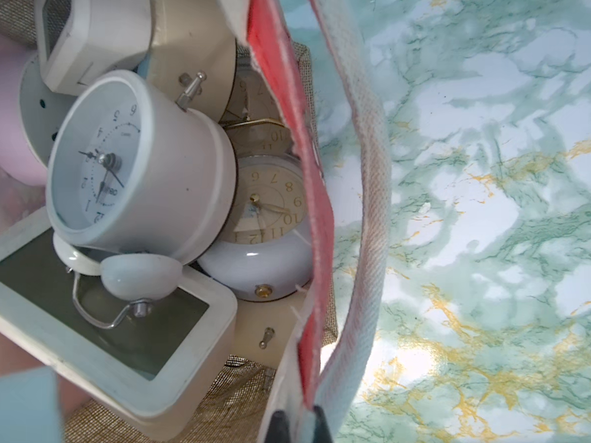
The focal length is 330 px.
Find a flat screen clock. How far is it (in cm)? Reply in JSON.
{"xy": [97, 310], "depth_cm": 16.7}
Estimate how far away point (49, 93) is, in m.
0.204
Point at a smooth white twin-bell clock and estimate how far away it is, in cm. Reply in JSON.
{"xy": [137, 165], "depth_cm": 13.7}
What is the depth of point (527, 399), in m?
0.287
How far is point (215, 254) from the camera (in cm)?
18.7
